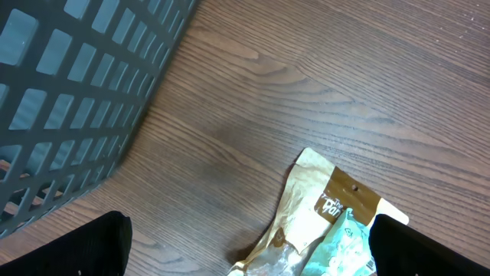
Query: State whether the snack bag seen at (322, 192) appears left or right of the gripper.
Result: right
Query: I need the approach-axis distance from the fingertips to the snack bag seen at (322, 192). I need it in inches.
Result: 7.0 in
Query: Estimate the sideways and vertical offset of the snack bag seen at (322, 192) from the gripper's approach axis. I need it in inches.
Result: right 3.8 in, down 4.9 in
